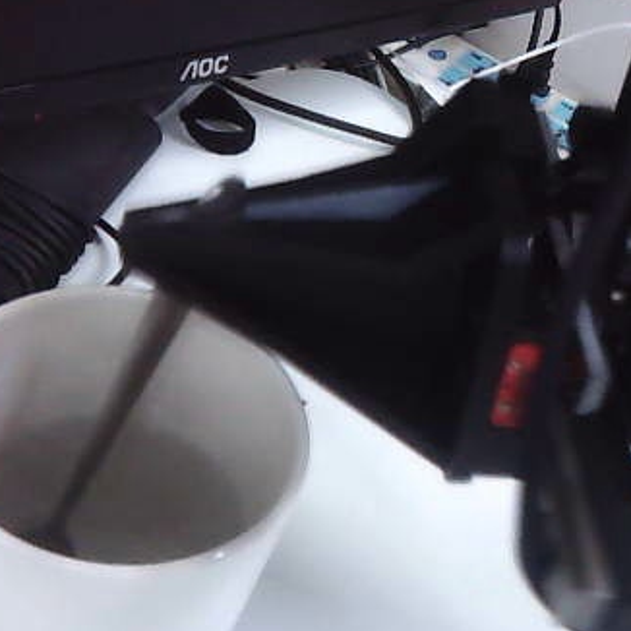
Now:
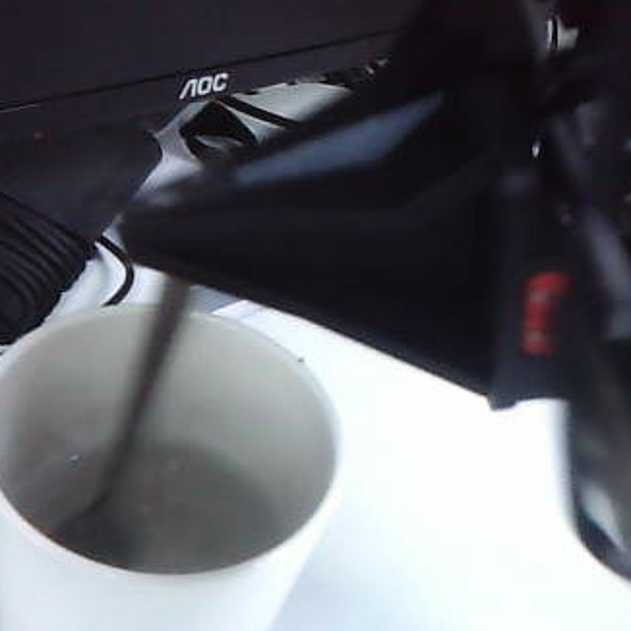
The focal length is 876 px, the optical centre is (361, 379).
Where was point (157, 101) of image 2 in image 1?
[157, 84]
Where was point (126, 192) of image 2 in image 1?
[125, 176]
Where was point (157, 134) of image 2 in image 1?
[157, 117]
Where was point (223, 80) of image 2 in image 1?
[224, 62]
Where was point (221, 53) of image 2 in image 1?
[222, 36]
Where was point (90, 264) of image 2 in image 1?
[88, 247]
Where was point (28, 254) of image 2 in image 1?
[26, 236]
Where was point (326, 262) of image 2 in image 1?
moved
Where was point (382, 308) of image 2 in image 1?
moved
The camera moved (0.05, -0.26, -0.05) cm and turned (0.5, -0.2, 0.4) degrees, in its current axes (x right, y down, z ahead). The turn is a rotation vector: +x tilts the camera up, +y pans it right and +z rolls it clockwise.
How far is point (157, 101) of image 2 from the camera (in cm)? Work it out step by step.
Match in image 1: (157, 84)
Lens distortion: small
Without the rotation = (157, 84) rotated by (-0.5, 0.2, -0.4) degrees = (159, 94)
Shift in y = 94 - 101 = -7 px, too small to triangulate
Depth by eye ≈ 35.0 cm
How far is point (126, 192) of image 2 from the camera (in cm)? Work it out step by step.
Match in image 1: (125, 176)
Lens distortion: small
Without the rotation = (125, 176) rotated by (-0.5, 0.2, -0.4) degrees = (127, 186)
Shift in y = 186 - 192 = -6 px, too small to triangulate
Depth by eye ≈ 42.1 cm
